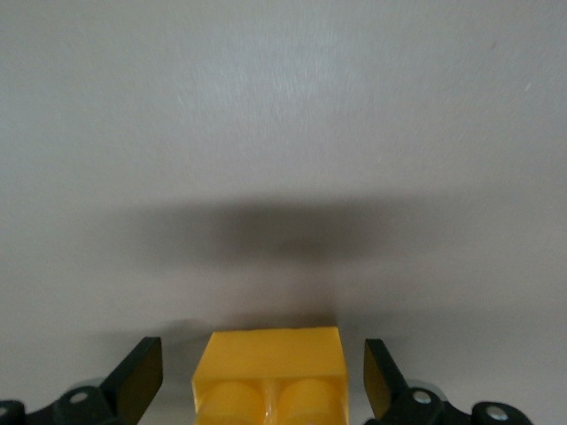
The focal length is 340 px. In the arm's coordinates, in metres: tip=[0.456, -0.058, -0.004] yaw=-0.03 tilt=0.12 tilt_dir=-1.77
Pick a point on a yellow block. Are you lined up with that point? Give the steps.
Yellow block: at (268, 376)
Going straight down, the gripper lands at: (264, 346)
Error right in the image ≈ 0.004 m
Error up in the image ≈ 0.003 m
Image right, in the arm's axes = (cos(yaw), sin(yaw)) = (cos(-0.03), sin(-0.03)) = (1.000, -0.030)
Image up, in the arm's axes = (-sin(yaw), cos(yaw)) = (0.030, 1.000)
Move = error right · image right + error up · image up = 0.004 · (1.000, -0.030) + 0.003 · (0.030, 1.000) = (0.004, 0.003) m
New position = tip + move = (0.456, -0.058) + (0.004, 0.003) = (0.460, -0.055) m
Distance to move = √(0.004² + 0.003²) = 0.005 m
Lined up (within 0.02 m)? 0.005 < 0.02, so yes
